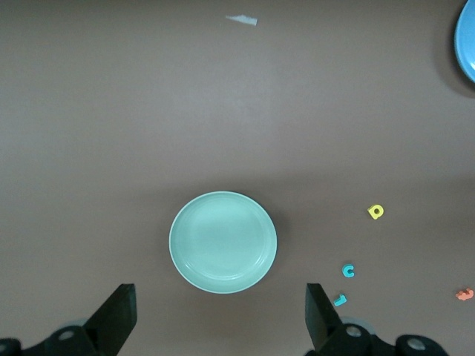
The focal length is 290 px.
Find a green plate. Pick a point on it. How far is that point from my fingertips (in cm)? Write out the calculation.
Where the fingertips would meet: at (221, 289), depth ≈ 16.4 cm
Green plate: at (223, 236), depth ≈ 54.6 cm
Ahead = object depth - fingertip depth = 54.6 - 16.4 = 38.2 cm
Right of the fingertips ≈ -2.0 cm
Down from the fingertips ≈ 4.3 cm
Distance = √(ahead² + right² + down²) = √(38.2² + (-2.0)² + 4.3²) = 38.5 cm
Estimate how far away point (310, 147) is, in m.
0.528
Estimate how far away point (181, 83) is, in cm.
50.8
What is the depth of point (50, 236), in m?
0.549
